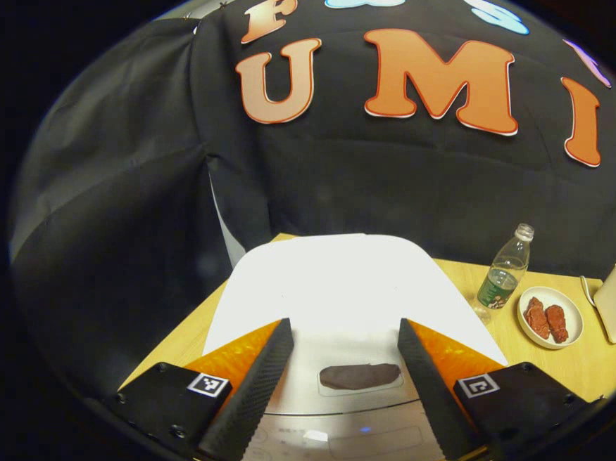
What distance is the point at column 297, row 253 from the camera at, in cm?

27.2 cm.

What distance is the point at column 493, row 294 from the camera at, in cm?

24.9 cm.

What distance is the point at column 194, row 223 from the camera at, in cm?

79.0 cm.

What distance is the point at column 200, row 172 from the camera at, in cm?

76.3 cm.

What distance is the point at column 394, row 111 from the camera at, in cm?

40.4 cm.

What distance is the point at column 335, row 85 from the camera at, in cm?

43.3 cm.

